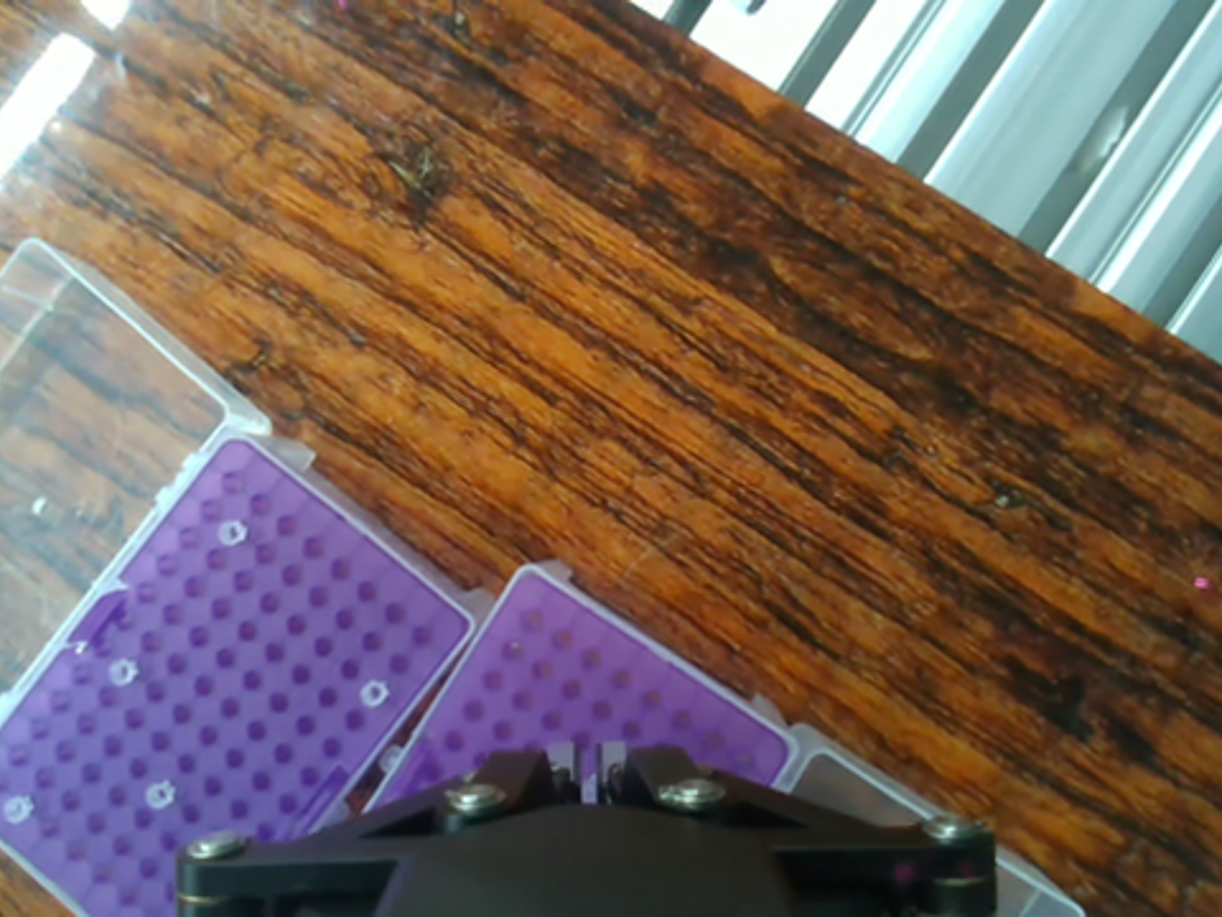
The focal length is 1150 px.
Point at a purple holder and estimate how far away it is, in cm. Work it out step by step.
Location: (207, 717)
Edges: (90, 610), (335, 808)
Apparent size = √((335 − 90)² + (808 − 610)²) = 315 px
Physical size ≈ 8.1 cm
Distance = focal length × physical size / apparent size = 1150 × 8.1 / 315 = 29.6 cm
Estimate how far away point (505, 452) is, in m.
0.338
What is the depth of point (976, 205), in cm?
33.2
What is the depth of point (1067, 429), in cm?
32.6
